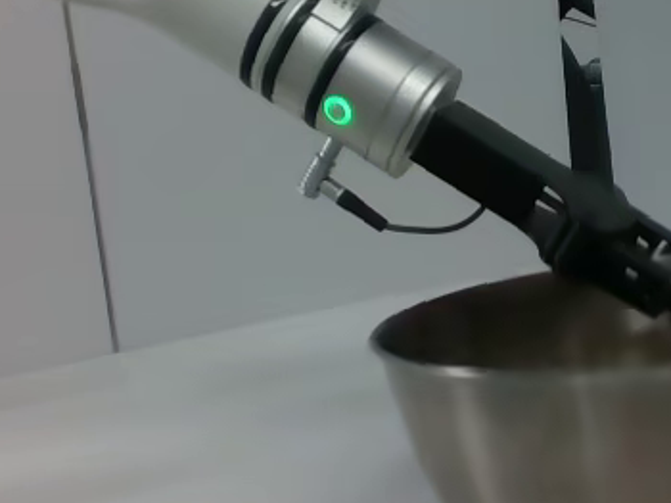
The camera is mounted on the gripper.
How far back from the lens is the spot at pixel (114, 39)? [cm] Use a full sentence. The distance between the lens and the spot at pixel (114, 39) is 86cm.
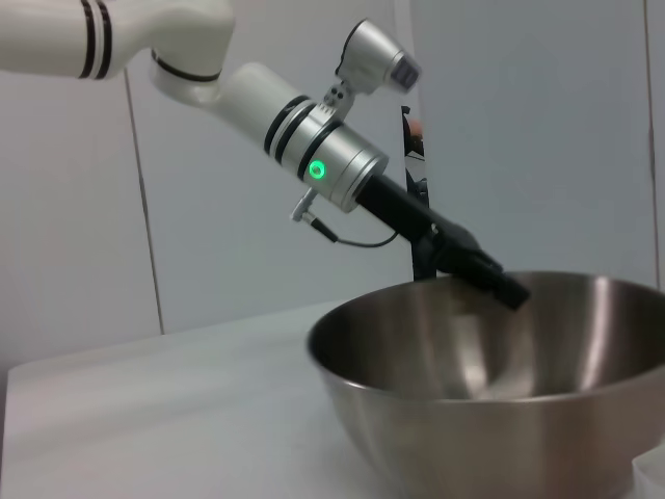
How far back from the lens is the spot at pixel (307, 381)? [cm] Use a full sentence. The distance between the lens and the spot at pixel (307, 381) is 65cm.
